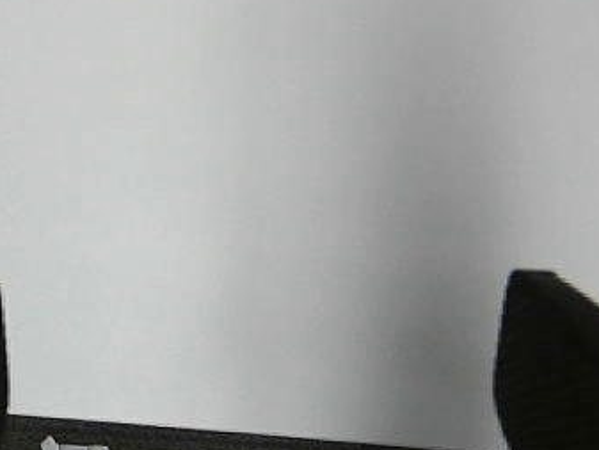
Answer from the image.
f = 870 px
Quick check: how far is the spot at (256, 159) from the spot at (310, 322) in cm?
7.5 cm
Find out if the spot at (93, 225) is farther than 80 cm from the camera
Yes or no?
No
How far does the camera sit from the spot at (288, 152) in cm?
39.2 cm
From where the camera sits, does the spot at (36, 54) lie nearer than the spot at (532, 372)? Yes or no?
No
